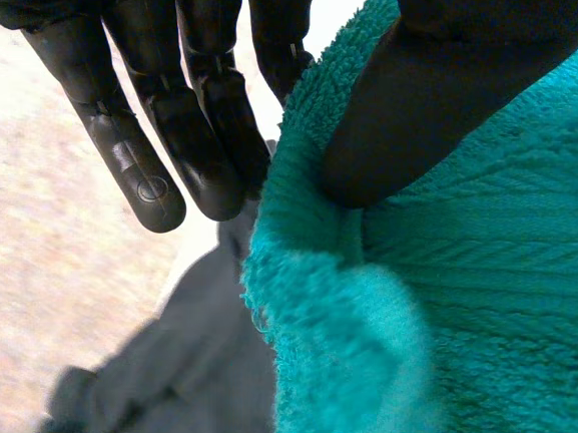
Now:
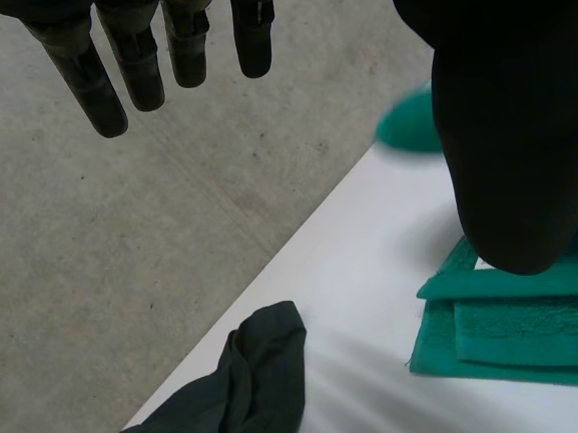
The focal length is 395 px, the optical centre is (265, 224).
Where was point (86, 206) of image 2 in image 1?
[5, 122]
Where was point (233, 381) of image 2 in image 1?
[236, 239]
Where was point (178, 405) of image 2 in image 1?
[186, 286]
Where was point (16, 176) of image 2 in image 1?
out of view
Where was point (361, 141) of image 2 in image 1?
out of view
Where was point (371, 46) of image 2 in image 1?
out of view
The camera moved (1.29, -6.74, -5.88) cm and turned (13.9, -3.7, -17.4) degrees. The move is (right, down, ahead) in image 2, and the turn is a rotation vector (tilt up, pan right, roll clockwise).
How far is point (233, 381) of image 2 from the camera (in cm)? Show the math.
Same point in image 1: (236, 239)
Lens distortion: small
Corrected for the turn = (236, 239) rotated by (-13.9, 3.7, 17.4) degrees = (243, 330)
Disparity in y = 330 - 381 = -51 px
Pixels from centre = 330 - 224 = 106 px
Depth = (focal length · move down - pixels from centre · move ahead) / disparity = (395 · (-6.74) - 106 · (-5.88)) / (-51) = (-2662.3 - (-623.28)) / (-51) = -2039.02 / (-51) = 40.0 cm
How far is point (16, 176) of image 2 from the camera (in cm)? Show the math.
Same point in image 1: out of view, so can't triangulate
Depth ≈ 57.4 cm
